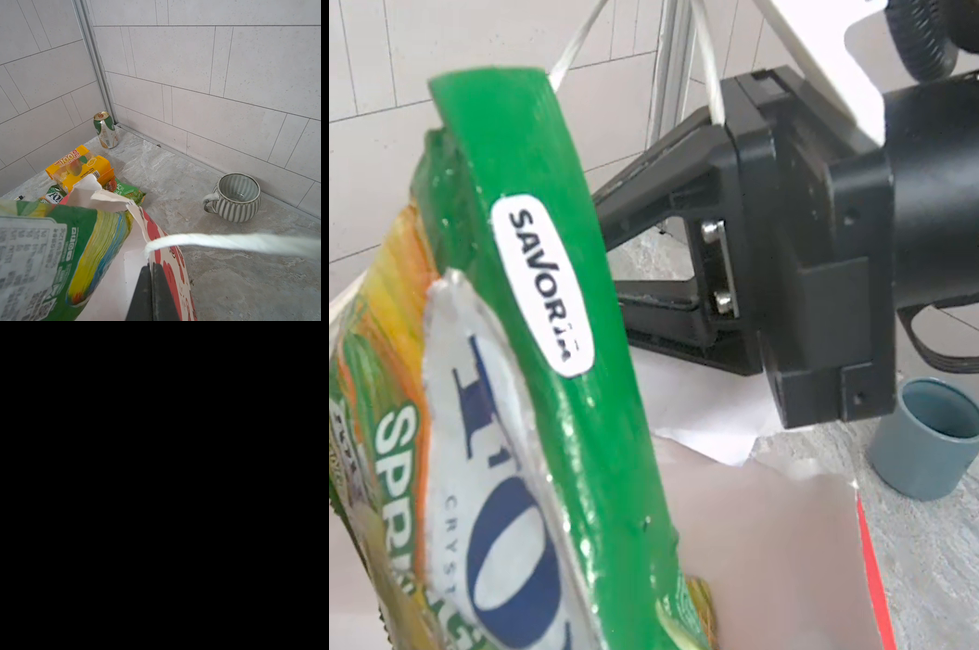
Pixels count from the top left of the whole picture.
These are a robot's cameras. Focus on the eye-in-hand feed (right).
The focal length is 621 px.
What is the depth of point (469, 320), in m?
0.089
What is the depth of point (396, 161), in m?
0.597
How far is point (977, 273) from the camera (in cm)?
16.1
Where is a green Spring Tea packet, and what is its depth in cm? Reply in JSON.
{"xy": [529, 513], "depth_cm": 8.4}
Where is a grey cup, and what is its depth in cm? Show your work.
Position in the image: (930, 436)
Edge pixels: (896, 492), (957, 390)
Size in the image = sqrt((957 - 896)^2 + (492 - 390)^2) = 119 px
Real size: about 9.8 cm
Distance from the camera = focal length * real size / size in the image = 621 * 9.8 / 119 = 51.1 cm
